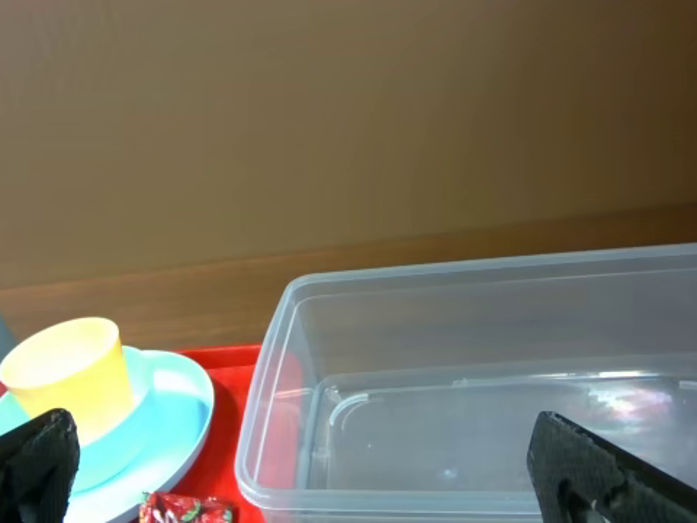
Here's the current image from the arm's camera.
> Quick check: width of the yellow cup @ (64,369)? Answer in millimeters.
I'd estimate 71 millimeters.
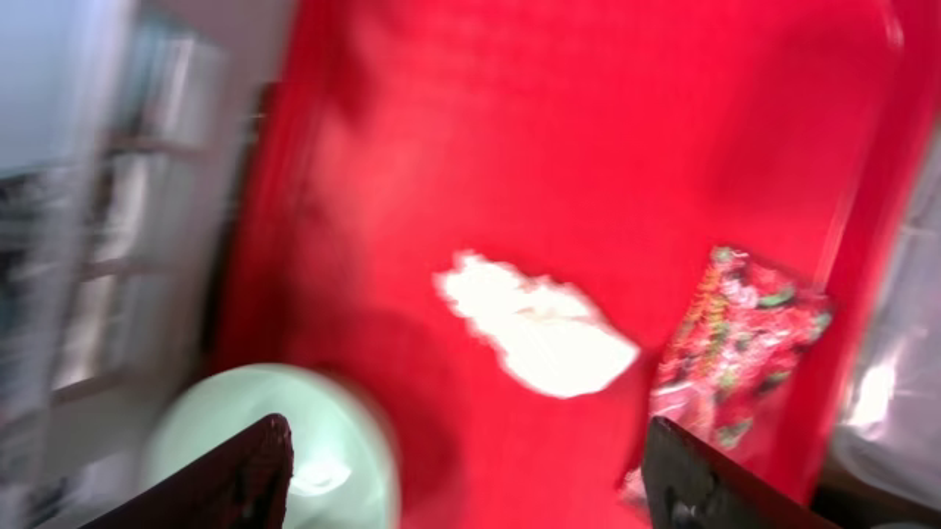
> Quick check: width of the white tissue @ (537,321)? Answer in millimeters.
I'd estimate 49 millimeters.
